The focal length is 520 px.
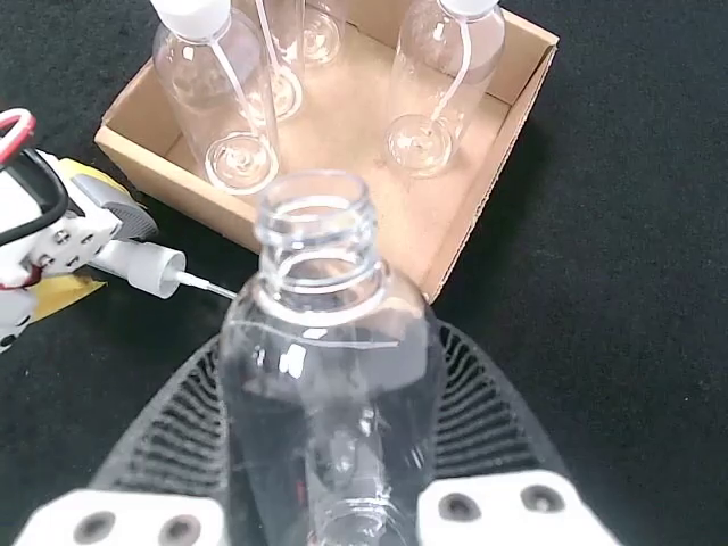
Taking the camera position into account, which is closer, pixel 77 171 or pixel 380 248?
pixel 77 171

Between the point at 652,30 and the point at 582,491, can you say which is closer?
the point at 582,491

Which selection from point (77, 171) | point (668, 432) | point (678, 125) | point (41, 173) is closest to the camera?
point (41, 173)

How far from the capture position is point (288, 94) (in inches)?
10.89

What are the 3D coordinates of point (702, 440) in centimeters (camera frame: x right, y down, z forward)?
(15.9, 8.0, 23.9)

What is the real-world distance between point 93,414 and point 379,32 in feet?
0.800

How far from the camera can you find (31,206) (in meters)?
0.158

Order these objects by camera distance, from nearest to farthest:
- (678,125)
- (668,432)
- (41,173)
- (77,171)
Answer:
(41,173), (77,171), (668,432), (678,125)

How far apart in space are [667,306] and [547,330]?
0.063 m

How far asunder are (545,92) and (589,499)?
0.212 meters

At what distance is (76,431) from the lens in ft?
0.757

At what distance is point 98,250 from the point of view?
19.5 cm

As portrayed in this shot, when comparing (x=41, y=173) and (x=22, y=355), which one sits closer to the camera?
(x=41, y=173)

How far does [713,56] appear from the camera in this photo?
1.010 feet

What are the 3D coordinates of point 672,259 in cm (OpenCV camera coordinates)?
(16.1, -0.4, 26.5)

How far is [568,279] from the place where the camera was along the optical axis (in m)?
0.260

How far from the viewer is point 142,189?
0.259 metres

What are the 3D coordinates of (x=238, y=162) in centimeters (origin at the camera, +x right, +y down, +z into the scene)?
(-5.5, -4.8, 23.5)

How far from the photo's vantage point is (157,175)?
218 mm

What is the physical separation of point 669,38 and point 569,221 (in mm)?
143

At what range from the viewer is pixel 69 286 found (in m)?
0.200

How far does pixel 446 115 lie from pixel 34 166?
0.162 m

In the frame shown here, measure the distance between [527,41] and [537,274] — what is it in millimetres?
112
